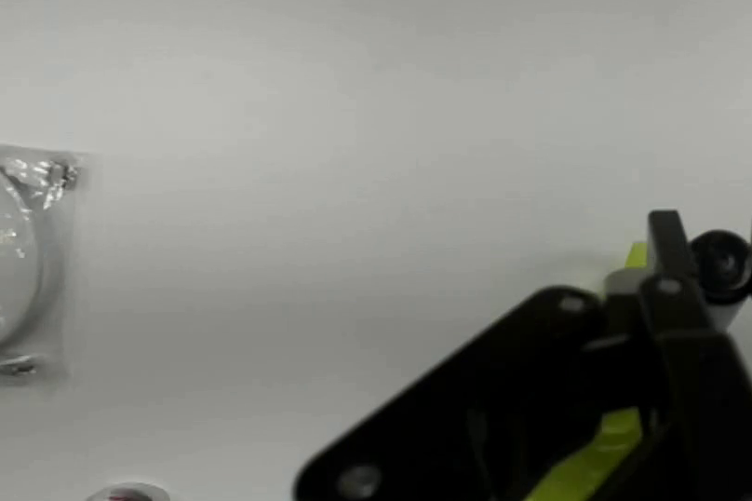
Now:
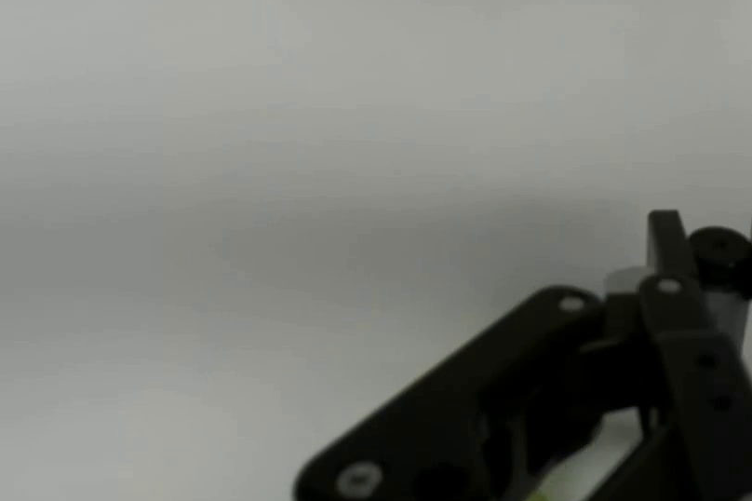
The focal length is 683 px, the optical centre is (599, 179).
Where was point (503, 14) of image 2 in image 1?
[579, 22]
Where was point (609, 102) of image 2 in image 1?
[652, 58]
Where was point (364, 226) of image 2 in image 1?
[519, 169]
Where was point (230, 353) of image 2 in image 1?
[448, 270]
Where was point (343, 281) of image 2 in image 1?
[512, 206]
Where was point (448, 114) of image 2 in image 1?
[557, 88]
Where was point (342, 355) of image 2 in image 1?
[520, 253]
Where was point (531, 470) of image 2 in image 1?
on the gripper
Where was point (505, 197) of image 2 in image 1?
[602, 130]
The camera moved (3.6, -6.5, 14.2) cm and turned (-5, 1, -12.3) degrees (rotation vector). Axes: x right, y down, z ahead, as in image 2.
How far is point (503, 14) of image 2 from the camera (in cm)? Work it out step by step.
Same point in image 1: (579, 22)
Lens distortion: small
With the camera's turn undone = (579, 22) rotated by (5, -1, 12.3) degrees = (608, -44)
Parallax in x = 608 - 503 = 105 px
Pixels from centre = 608 - 599 = 9 px
Depth = (focal length * move right - pixels from centre * move ahead) / parallax = (683 * 3.6 - 9 * 14.2) / 105 = (2458.8 - 127.8) / 105 = 2331 / 105 = 22.2 cm
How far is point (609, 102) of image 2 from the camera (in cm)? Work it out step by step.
Same point in image 1: (652, 58)
Lens distortion: small
With the camera's turn undone = (652, 58) rotated by (5, -1, 12.3) degrees = (672, 9)
Parallax in y = 9 - 102 = -93 px
Pixels from centre = 9 - 179 = -170 px
Depth = (focal length * move down - pixels from centre * move ahead) / parallax = (683 * (-6.5) - (-170) * 14.2) / (-93) = (-4439.5 - (-2414)) / (-93) = -2025.5 / (-93) = 21.8 cm
